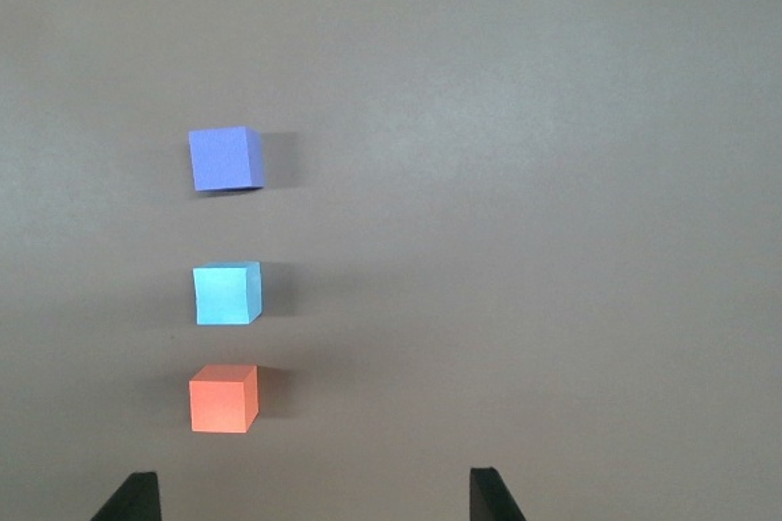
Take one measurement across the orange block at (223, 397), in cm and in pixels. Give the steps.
True size ≈ 7.6 cm
Edges: (223, 365), (223, 431)
Apparent size = 431 - 365 = 66 px
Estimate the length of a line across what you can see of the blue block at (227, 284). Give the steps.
True size ≈ 6.6 cm
Edges: (226, 262), (229, 325)
Apparent size = √((229 - 226)² + (325 - 262)²) = 63 px
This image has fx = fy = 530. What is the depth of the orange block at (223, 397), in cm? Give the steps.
Depth = focal length · true size / apparent size = 530 · 7.6 / 66 = 61.0 cm
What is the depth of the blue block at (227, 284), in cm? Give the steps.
Depth = focal length · true size / apparent size = 530 · 6.6 / 63 = 55.5 cm
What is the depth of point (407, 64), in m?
0.560
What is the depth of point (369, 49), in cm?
56.0
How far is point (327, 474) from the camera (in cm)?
65.2
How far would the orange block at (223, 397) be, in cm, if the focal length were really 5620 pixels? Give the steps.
Depth = focal length · true size / apparent size = 5620 · 7.6 / 66 = 647.2 cm
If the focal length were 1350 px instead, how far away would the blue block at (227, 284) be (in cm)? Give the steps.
Depth = focal length · true size / apparent size = 1350 · 6.6 / 63 = 141.4 cm
